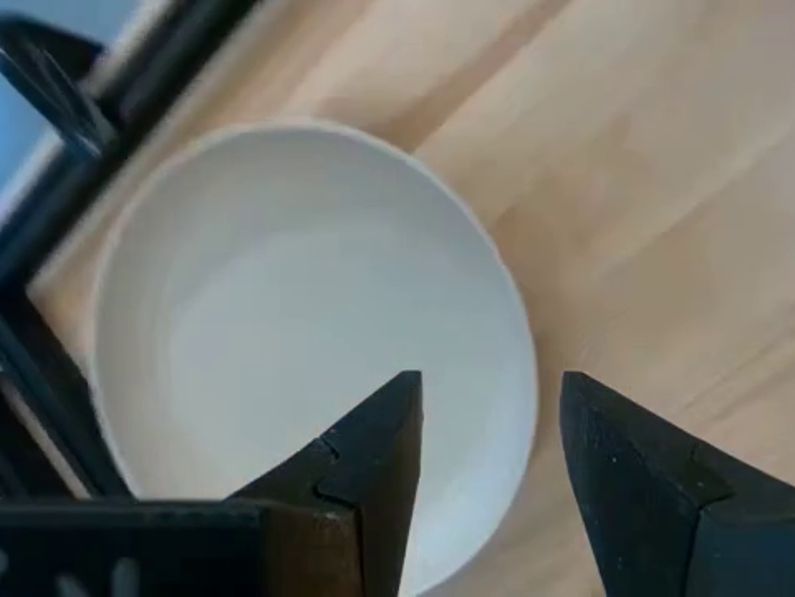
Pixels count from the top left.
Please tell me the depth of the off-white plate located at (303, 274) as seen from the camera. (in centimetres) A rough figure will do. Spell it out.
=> twenty-four centimetres
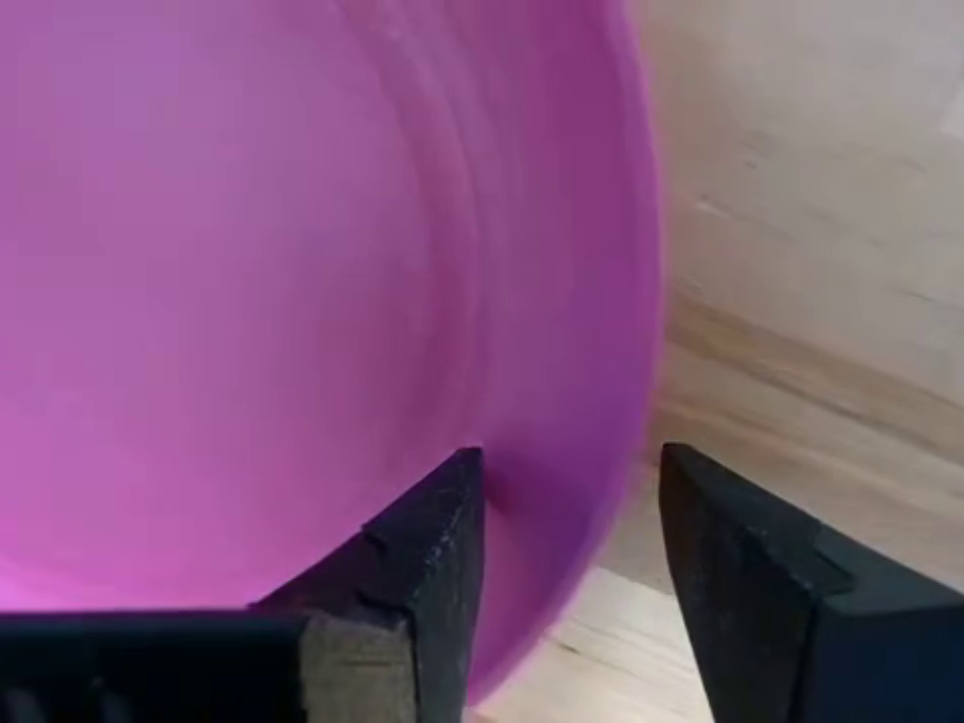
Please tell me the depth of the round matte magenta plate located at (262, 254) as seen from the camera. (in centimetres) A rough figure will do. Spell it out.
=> eleven centimetres
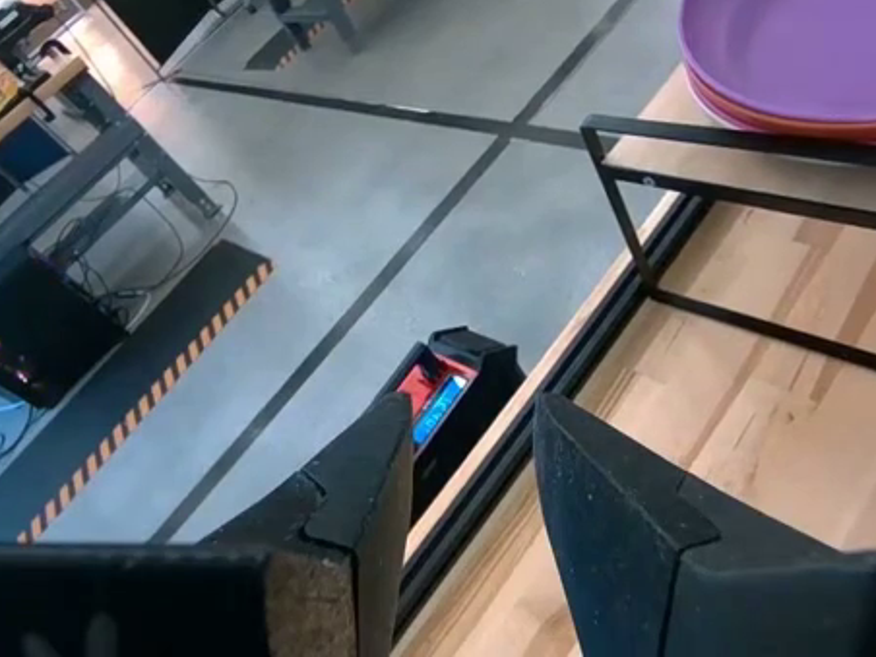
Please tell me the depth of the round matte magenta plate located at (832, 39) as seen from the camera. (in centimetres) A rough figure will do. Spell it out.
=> thirty-two centimetres
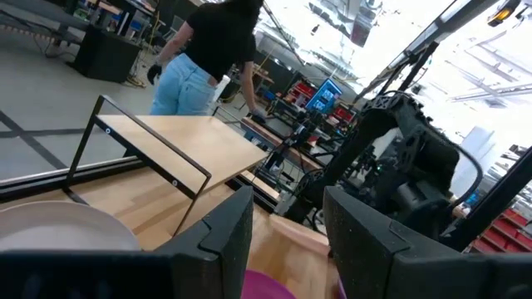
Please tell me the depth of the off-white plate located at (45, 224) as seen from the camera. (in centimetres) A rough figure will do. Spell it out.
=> thirty-seven centimetres
